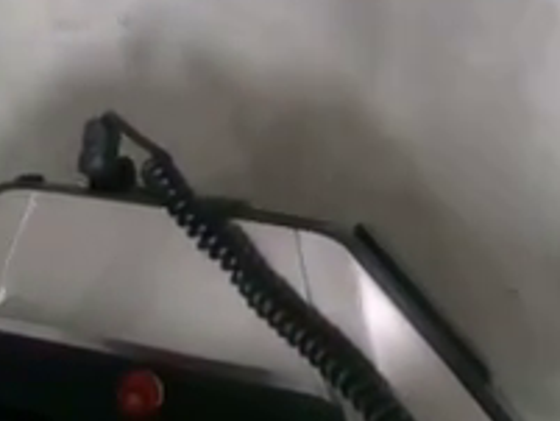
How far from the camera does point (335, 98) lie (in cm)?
77.3

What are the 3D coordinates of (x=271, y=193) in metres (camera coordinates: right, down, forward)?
(-0.009, -0.016, 0.801)

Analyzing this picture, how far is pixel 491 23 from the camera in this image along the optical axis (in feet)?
2.391

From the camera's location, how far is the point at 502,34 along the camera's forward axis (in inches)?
28.64

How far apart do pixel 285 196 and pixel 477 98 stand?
0.183m

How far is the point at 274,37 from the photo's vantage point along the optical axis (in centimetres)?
78.4

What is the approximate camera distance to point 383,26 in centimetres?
75.5

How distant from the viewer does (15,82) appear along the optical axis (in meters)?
0.863

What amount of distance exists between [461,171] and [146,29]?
0.308m

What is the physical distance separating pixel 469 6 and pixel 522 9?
1.63 inches

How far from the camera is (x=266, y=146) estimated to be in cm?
79.6

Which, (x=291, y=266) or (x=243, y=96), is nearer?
(x=291, y=266)

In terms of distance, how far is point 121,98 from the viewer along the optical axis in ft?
2.715

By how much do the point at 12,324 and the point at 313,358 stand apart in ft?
0.665

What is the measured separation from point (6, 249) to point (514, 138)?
1.308ft

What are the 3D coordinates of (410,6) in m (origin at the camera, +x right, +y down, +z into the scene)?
(0.107, -0.169, 0.747)

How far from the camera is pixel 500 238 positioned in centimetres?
74.7

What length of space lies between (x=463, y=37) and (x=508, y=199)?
0.135 meters

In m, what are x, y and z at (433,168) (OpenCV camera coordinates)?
(0.124, -0.035, 0.755)
